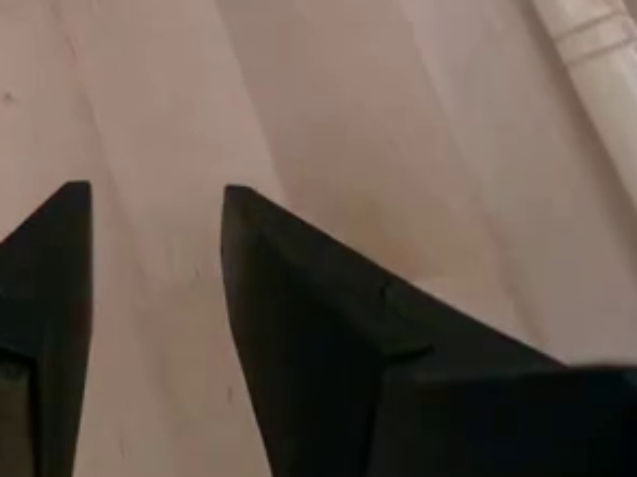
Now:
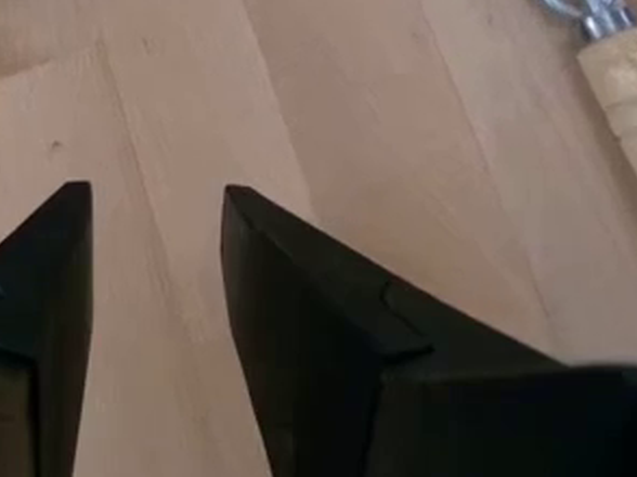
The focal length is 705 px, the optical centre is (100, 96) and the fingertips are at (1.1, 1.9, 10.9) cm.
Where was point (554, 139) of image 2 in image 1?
[503, 70]
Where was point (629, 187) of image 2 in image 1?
[577, 114]
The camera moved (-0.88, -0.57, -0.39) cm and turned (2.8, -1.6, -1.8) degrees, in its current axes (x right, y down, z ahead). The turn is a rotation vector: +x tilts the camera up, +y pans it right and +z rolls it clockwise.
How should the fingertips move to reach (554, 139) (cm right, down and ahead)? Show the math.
In image 1: (503, 70)
Lens distortion: small, but there's too little parallax to triangulate reliably
Estimated depth ≈ 18.1 cm
Right of the camera = (x − centre x) × depth ÷ focal length = (554 − 100) × 18.1 ÷ 705 = 11.7 cm
Down from the camera = (y − centre y) × depth ÷ focal length = (139 − 96) × 18.1 ÷ 705 = 1.1 cm
From the fingertips = (right, down, depth) − fingertips = (11.7, 1.1, 18.1) − (1.1, 1.9, 10.9) = (10.6, -0.8, 7.2) cm
Is that point where the fingertips would close? no
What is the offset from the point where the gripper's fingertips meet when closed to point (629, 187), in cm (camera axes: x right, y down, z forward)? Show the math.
In image 1: (577, 114)
Lens distortion: small
Without the rotation = (577, 114) rotated by (-2.8, 1.6, 1.8) degrees = (606, 165)
Shift in x = 606 − 629 = -23 px
Pixels from centre = 606 − 100 = 506 px
Depth = (focal length × move right − pixels from centre × move ahead) ÷ shift = (705 × (-0.88) − 506 × (-0.39)) ÷ (-23) = (-620.4 − (-197.34)) ÷ (-23) = -423.06 ÷ (-23) = 18.4 cm
Right of the camera ≈ 14.0 cm
Down from the camera ≈ 2.4 cm
From the fingertips = (right, down, depth) − fingertips = (14.0, 2.4, 18.4) − (1.1, 1.9, 10.9) = (12.9, 0.5, 7.5) cm
Is that point where the fingertips would close? no
